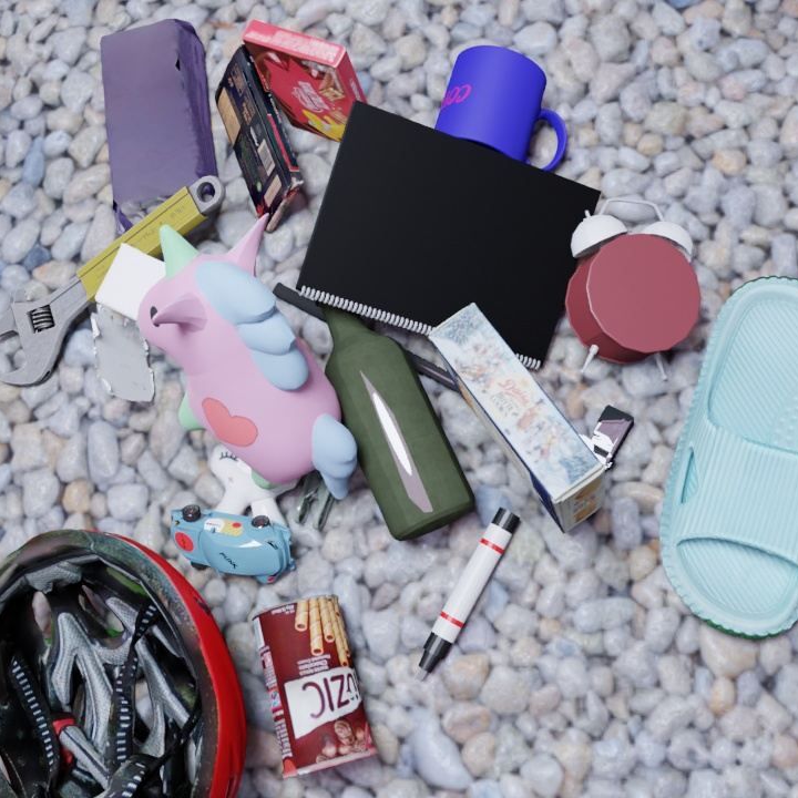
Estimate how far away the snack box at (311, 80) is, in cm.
85.8
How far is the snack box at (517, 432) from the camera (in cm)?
72.4
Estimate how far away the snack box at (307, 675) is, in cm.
76.3
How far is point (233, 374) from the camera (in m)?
0.680
